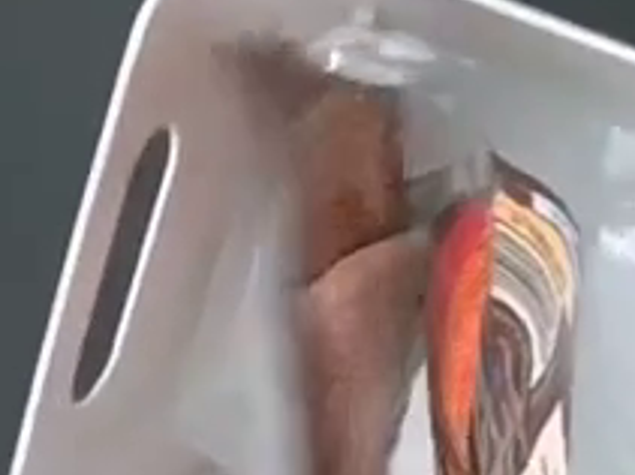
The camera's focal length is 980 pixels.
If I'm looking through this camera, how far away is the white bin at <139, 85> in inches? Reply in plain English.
The camera's distance to the white bin at <139, 85> comes out to 6.7 inches.
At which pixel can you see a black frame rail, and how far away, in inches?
I can't spot any black frame rail.
